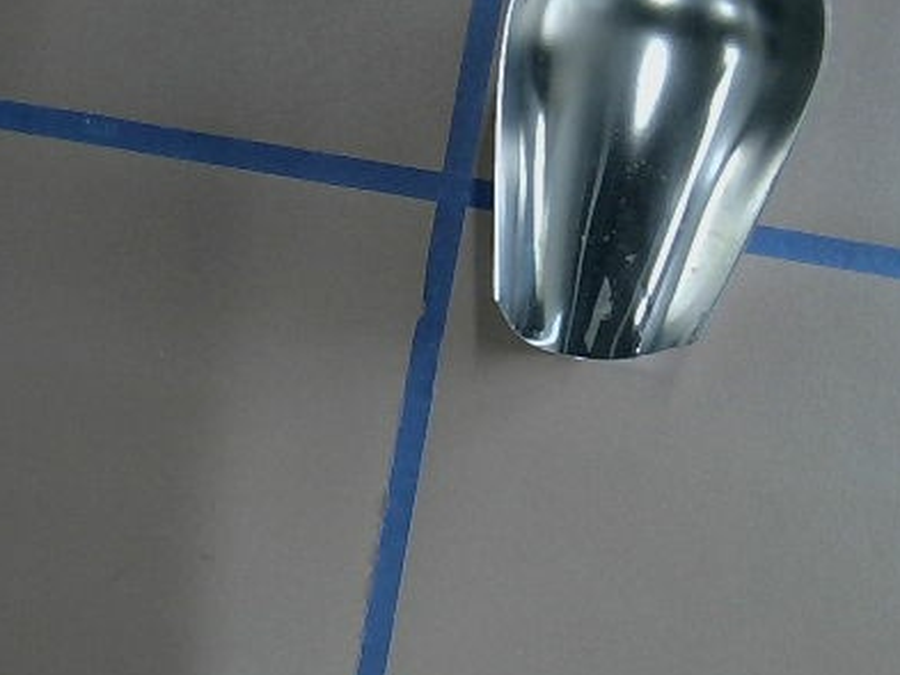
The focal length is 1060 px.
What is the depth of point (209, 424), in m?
0.36
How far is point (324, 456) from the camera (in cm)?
36.2
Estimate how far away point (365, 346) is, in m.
0.36
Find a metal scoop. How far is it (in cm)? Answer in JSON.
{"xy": [656, 108], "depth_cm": 33.0}
